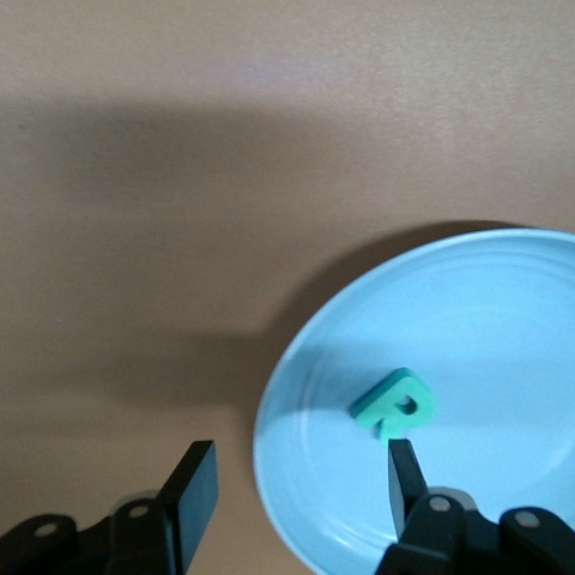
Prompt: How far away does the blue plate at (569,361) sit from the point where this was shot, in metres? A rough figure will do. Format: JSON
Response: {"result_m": 0.20}

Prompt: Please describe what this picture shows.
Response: A green letter R lies on a light blue plate on a brownish surface, with two black gripper fingers visible at the bottom edge.

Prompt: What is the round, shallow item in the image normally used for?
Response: It is normally used for serving or holding food.

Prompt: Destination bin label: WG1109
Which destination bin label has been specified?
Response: WG1109

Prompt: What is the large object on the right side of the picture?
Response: A light blue plate

